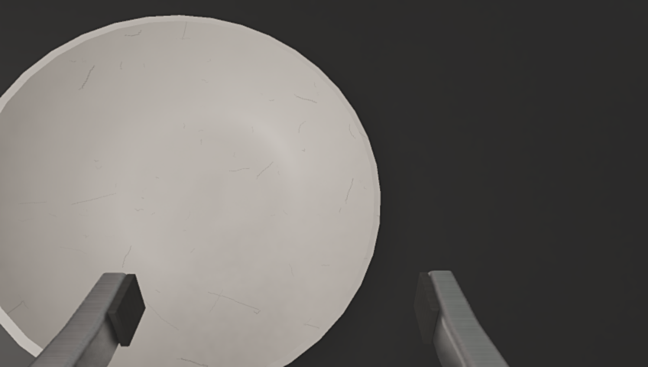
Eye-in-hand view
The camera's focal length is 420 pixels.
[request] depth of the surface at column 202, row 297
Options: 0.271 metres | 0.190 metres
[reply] 0.190 metres
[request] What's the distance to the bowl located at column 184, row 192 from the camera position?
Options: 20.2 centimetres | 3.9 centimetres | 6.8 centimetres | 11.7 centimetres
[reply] 20.2 centimetres
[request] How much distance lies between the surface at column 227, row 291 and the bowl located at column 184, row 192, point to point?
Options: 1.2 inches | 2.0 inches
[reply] 2.0 inches
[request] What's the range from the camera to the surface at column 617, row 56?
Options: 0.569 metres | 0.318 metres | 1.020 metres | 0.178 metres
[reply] 0.318 metres
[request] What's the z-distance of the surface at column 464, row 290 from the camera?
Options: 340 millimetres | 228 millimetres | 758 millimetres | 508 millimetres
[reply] 228 millimetres
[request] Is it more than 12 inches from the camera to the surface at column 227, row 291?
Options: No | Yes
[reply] No
